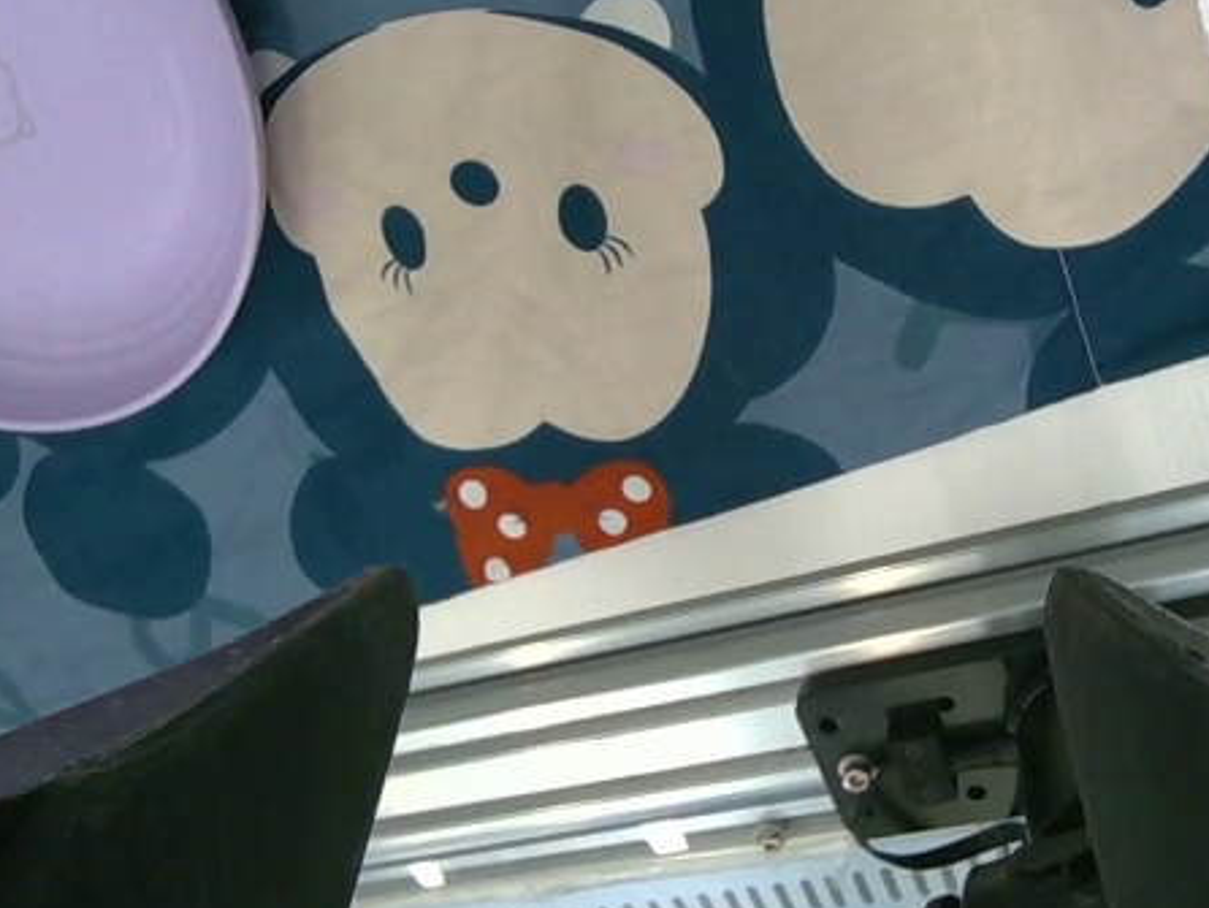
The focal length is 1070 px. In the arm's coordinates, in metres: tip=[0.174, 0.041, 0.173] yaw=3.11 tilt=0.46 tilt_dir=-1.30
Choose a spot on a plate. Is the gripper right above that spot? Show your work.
Plate: at (77, 188)
Going straight down, the gripper lands at: (820, 264)
Gap right in the image: about -0.220 m
Gap up in the image: about 0.014 m
Image right, in the arm's axes = (cos(yaw), sin(yaw)) = (cos(3.11), sin(3.11)) = (-1.000, 0.032)
Image up, in the arm's axes = (-sin(yaw), cos(yaw)) = (-0.032, -1.000)
Move = gap right * image right + gap up * image up = -0.220 * (-1.000, 0.032) + 0.014 * (-0.032, -1.000) = (0.220, -0.021) m
New position = tip + move = (0.174, 0.041) + (0.220, -0.021) = (0.394, 0.020) m
Distance to move = sqrt(0.220^2 + (-0.021)^2) = 0.221 m
Lined up (within 0.02 m)? 0.221 >= 0.02, so no
